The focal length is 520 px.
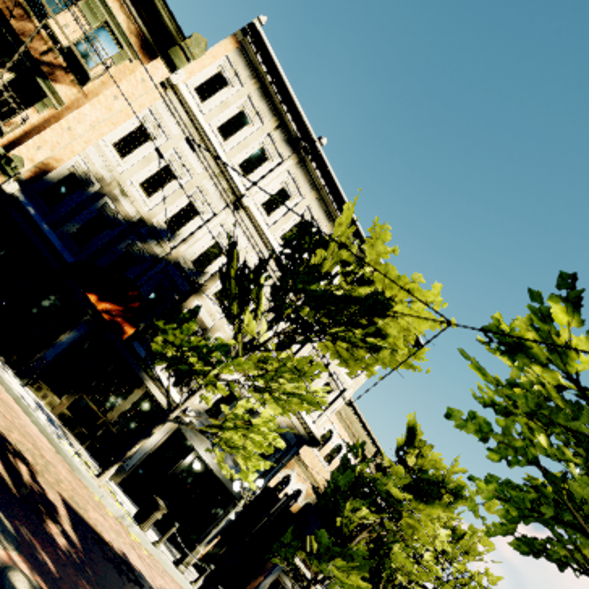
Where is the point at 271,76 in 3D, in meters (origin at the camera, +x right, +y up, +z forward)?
(-1.02, 8.35, 19.68)

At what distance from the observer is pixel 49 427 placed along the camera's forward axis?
44.0ft

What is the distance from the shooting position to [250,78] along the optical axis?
19435 millimetres

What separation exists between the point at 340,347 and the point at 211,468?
8.07 meters

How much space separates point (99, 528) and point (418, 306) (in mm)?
9479

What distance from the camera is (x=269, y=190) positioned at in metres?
20.8

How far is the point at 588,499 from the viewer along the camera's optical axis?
7.04m

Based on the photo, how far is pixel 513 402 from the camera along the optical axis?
21.6ft

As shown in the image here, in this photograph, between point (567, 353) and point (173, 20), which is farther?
point (173, 20)

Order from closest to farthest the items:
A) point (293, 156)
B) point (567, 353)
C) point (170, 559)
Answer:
point (567, 353) → point (170, 559) → point (293, 156)

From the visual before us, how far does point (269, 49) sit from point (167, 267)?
29.3 ft

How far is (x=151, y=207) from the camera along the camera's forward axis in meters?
17.8

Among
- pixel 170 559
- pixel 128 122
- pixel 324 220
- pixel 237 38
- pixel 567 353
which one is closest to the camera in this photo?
pixel 567 353

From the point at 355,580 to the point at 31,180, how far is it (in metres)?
17.6

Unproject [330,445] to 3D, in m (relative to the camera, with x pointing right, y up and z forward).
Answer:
(1.47, -6.89, 24.38)

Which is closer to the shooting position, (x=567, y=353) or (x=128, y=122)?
(x=567, y=353)

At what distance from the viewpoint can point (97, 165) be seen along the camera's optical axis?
54.1 ft

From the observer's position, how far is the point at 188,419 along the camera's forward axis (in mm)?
18941

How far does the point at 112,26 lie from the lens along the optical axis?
15.7 meters

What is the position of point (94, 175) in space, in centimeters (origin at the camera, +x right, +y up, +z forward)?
(-674, 400, 1643)

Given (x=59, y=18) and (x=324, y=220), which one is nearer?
(x=59, y=18)

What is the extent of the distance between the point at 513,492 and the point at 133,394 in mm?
13190

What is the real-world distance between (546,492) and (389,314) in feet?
26.4
